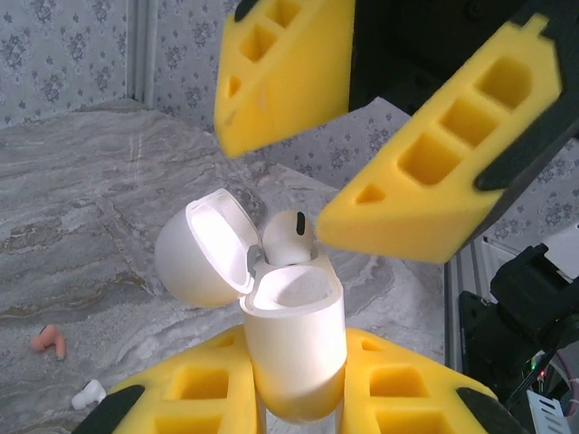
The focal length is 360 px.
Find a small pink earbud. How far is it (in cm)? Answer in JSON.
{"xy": [51, 336], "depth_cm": 29.8}
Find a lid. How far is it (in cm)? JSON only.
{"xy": [208, 246], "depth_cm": 6.4}
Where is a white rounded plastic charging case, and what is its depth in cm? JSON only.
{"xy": [208, 264], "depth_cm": 6.2}
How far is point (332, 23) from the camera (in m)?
0.105
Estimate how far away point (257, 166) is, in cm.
66.4
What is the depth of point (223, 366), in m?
0.069
